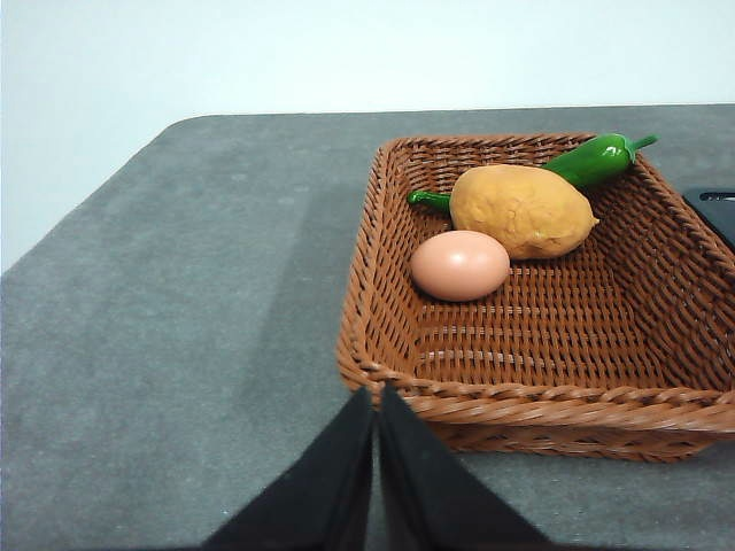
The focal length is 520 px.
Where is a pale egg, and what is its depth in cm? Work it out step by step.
Position in the image: (459, 264)
Edges: (410, 266), (509, 266)
Size in the image = 509 - 410 = 99 px
Real size ≈ 5.9 cm
Depth = focal length · real size / size in the image = 520 · 5.9 / 99 = 31.0 cm
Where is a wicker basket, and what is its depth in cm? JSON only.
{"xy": [540, 333], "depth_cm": 30.0}
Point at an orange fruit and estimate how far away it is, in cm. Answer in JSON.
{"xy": [523, 209], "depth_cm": 32.5}
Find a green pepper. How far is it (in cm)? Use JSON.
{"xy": [597, 158], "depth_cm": 36.8}
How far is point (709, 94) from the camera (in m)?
0.694
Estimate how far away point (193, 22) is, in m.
0.650
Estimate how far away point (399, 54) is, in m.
0.667
